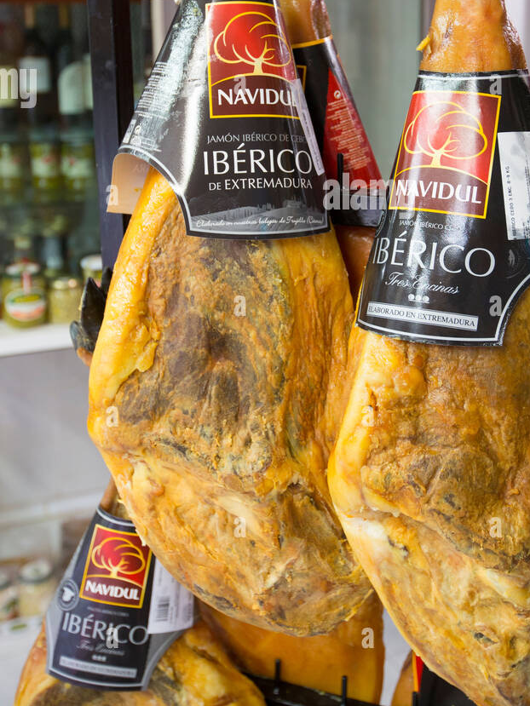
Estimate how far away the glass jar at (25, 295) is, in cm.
262.5
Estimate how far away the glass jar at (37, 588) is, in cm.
244.7
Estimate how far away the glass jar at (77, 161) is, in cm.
273.4
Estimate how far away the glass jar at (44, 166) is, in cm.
268.9
